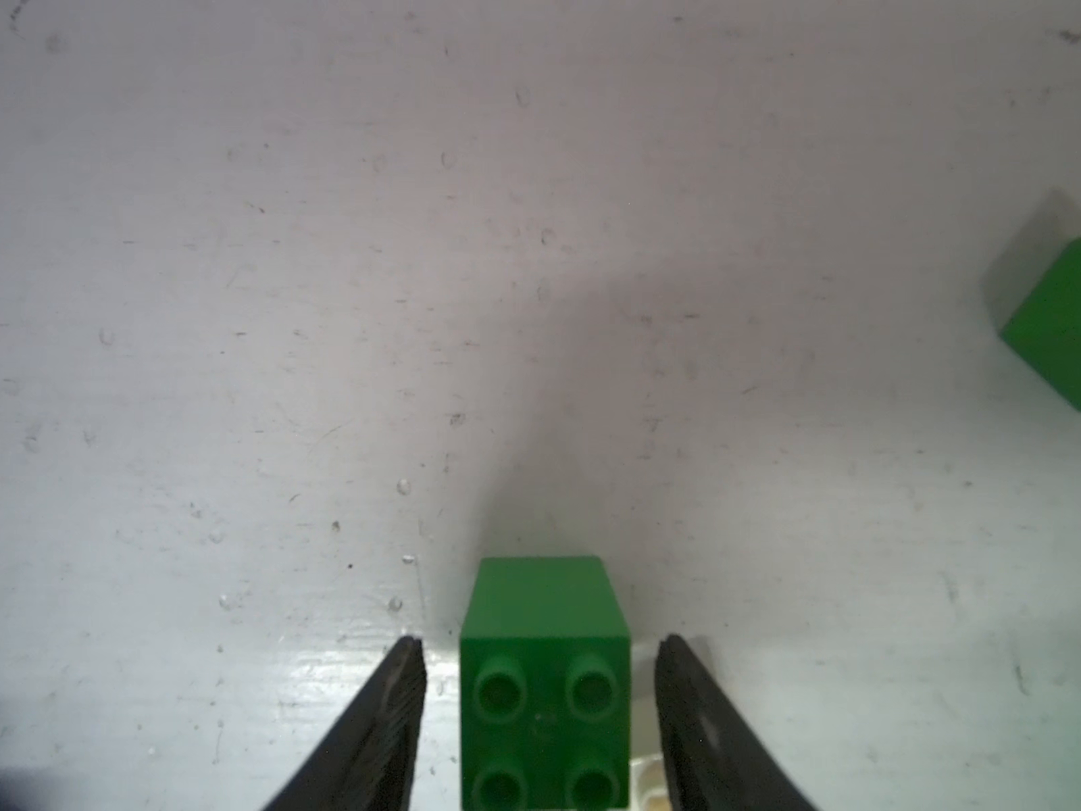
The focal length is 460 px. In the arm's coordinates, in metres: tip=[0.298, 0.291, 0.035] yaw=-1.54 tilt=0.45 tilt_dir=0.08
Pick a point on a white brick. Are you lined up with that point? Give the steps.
White brick: pixel (647, 775)
Going straight down, the gripper lands at: (544, 660)
Offset right in the image ≈ 0.023 m
Offset up in the image ≈ -0.028 m
Image right, in the arm's axes = (cos(yaw), sin(yaw)) = (cos(-1.54), sin(-1.54)) = (0.031, -1.000)
Image up, in the arm's axes = (-sin(yaw), cos(yaw)) = (1.000, 0.031)
Move = offset right · image right + offset up · image up = 0.023 · (0.031, -1.000) + (-0.028) · (1.000, 0.031) = (-0.027, -0.024) m
Target = tip + move = (0.298, 0.291) + (-0.027, -0.024) = (0.271, 0.267) m
Distance to move = √((-0.027)² + (-0.024)²) = 0.036 m
Lined up (within 0.02 m)? 0.036 ≥ 0.02, so no
